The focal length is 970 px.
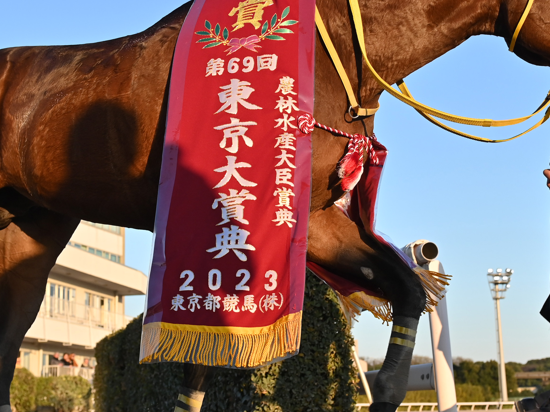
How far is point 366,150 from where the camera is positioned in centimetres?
449

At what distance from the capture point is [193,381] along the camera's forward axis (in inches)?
171

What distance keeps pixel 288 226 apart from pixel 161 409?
4382mm

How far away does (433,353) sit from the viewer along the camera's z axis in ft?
24.8

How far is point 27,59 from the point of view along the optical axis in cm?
519

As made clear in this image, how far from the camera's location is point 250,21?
4592mm

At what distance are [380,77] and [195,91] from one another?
34.1 inches

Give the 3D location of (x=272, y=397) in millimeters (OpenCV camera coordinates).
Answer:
(-14, 1452, 7419)

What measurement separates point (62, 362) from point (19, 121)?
119 ft

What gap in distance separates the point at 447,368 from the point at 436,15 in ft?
11.9

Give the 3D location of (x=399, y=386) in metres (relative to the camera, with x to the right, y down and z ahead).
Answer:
(0.55, 0.79, 4.28)

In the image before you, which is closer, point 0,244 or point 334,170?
point 334,170

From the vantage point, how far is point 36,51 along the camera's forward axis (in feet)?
17.1

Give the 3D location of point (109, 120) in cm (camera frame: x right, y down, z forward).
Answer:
(-79, -41, 463)

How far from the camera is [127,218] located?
4762mm

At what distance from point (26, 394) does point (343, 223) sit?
861 inches

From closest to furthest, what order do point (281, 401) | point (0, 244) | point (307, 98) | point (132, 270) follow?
point (307, 98) < point (0, 244) < point (281, 401) < point (132, 270)

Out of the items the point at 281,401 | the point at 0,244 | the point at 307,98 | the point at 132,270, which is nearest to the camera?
the point at 307,98

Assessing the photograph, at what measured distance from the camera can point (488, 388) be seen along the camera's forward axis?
1630 inches

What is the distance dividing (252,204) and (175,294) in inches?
20.3

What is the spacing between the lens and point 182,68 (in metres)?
4.50

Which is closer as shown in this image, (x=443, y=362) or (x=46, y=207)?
(x=46, y=207)
